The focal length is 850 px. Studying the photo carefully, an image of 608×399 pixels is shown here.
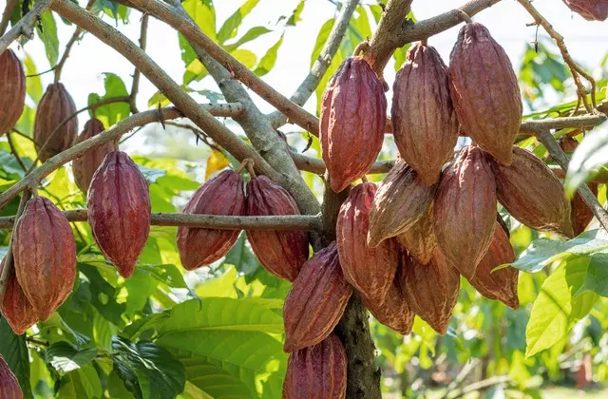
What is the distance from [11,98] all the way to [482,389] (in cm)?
360

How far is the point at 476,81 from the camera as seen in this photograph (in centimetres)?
105

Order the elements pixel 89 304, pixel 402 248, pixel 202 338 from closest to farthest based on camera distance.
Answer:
pixel 402 248, pixel 202 338, pixel 89 304

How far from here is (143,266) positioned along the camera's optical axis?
1658 millimetres

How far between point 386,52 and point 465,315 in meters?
4.20

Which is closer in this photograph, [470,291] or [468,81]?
[468,81]

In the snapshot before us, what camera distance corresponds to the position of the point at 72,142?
1993 millimetres

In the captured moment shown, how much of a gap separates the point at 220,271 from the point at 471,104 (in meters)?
1.62

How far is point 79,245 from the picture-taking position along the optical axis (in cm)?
206

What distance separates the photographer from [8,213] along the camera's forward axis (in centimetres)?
193

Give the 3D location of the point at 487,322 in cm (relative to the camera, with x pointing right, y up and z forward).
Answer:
(88, -59, 409)

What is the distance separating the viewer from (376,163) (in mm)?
1493

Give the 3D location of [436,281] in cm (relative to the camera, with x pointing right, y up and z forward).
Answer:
(19, -12, 121)

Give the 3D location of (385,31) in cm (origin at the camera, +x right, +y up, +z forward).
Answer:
(11, 23, 116)

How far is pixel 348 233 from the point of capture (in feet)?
3.91

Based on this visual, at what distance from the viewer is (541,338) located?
1410 millimetres

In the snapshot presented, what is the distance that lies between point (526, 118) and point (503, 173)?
634mm

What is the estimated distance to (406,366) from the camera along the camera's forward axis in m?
6.26

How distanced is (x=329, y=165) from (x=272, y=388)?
71 centimetres

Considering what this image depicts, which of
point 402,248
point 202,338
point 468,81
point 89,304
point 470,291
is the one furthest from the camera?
point 470,291

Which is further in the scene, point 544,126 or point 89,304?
point 89,304

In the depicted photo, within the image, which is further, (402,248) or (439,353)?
(439,353)

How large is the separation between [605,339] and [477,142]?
397cm
